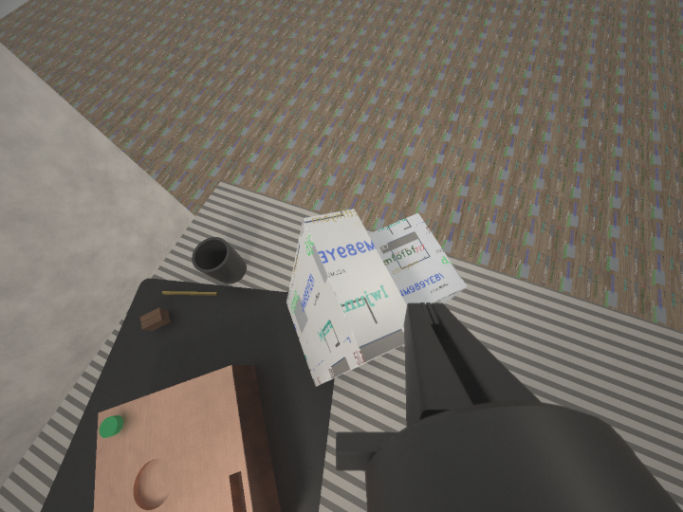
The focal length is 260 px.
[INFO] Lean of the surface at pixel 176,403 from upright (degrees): 90 deg
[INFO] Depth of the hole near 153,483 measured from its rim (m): 0.005 metres
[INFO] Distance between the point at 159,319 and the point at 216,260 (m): 0.105 metres
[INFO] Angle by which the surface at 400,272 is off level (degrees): 0 deg
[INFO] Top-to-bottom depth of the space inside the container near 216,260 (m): 0.054 metres
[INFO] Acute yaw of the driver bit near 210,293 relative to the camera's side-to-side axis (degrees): 2 deg
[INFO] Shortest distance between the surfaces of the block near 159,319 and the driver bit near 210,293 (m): 0.022 metres
